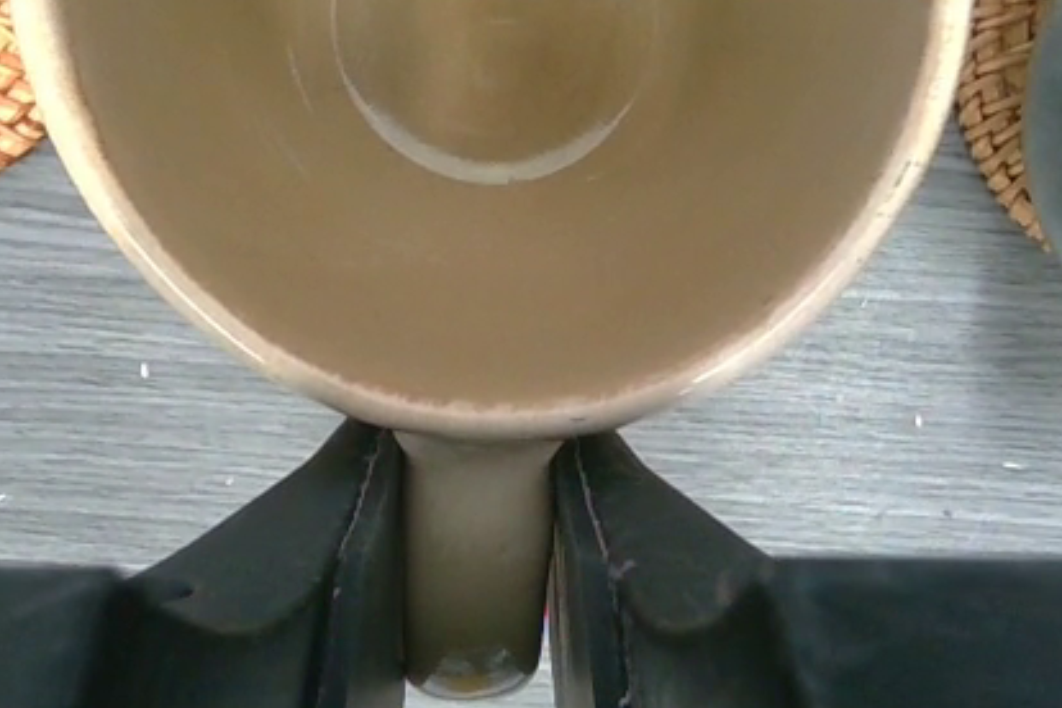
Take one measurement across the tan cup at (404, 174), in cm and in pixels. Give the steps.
Real span: about 7.5 cm
Endpoints: (70, 174), (919, 174)
Span in the image = 919 - 70 = 849 px
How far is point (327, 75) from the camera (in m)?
0.148
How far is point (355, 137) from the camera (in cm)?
14.7
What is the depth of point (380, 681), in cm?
10.9
